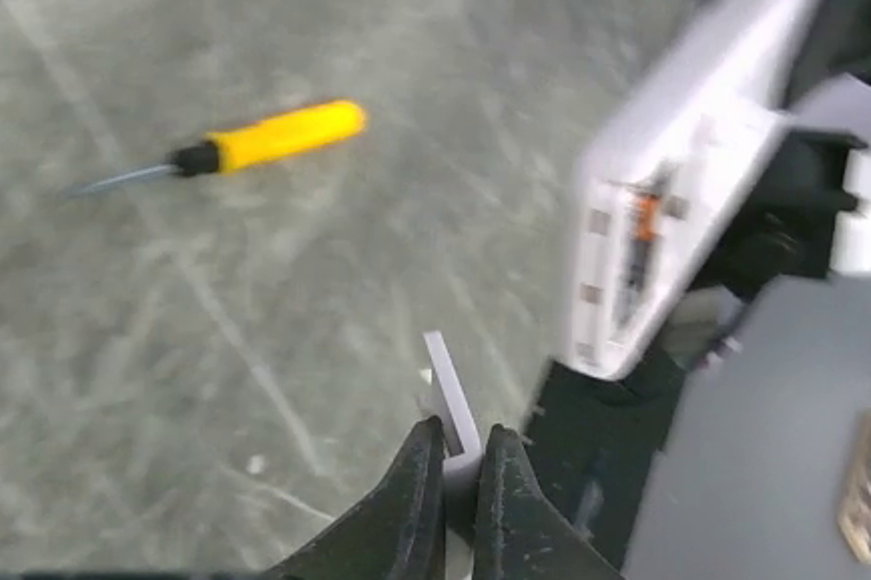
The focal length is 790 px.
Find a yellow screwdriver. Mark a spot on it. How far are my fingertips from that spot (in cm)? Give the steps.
Where the fingertips would meet: at (473, 443), depth ≈ 14.9 cm
Yellow screwdriver: at (296, 133), depth ≈ 35.5 cm
Forward = object depth − fingertip depth = 35.5 − 14.9 = 20.6 cm
Right of the fingertips ≈ -8.9 cm
Down from the fingertips ≈ -11.6 cm
Straight-line distance = √(forward² + right² + down²) = √(20.6² + (-8.9)² + (-11.6)²) = 25.3 cm
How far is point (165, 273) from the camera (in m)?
0.322
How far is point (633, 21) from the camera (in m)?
0.593
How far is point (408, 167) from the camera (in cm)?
42.0
